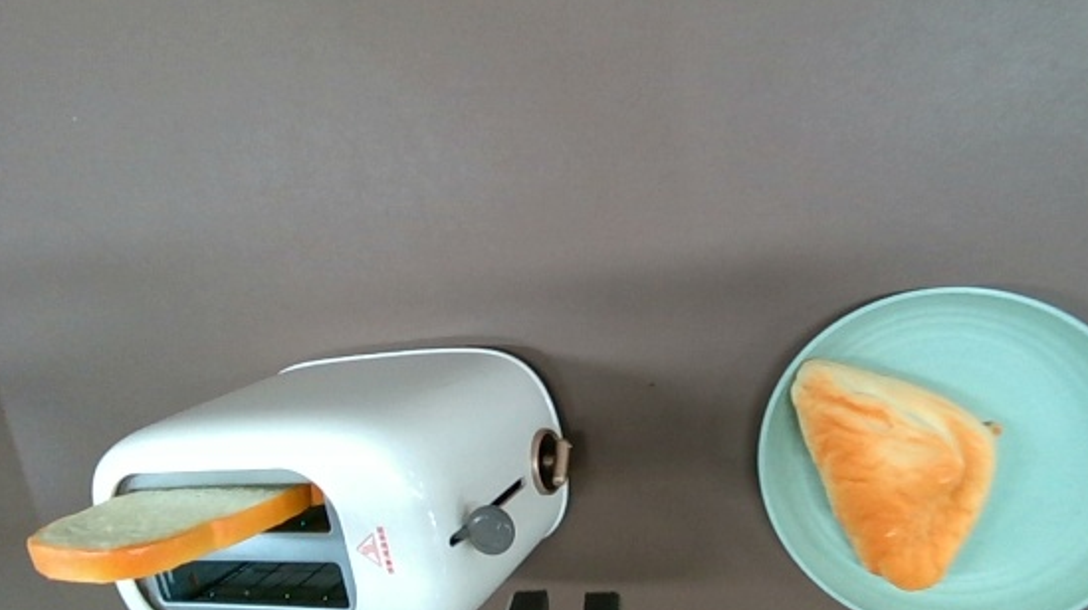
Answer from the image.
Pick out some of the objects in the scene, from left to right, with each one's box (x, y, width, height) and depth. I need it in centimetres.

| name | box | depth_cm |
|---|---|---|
| bread slice | [28, 485, 289, 97] | 33.0 |
| bread slice | [791, 360, 206, 230] | 38.3 |

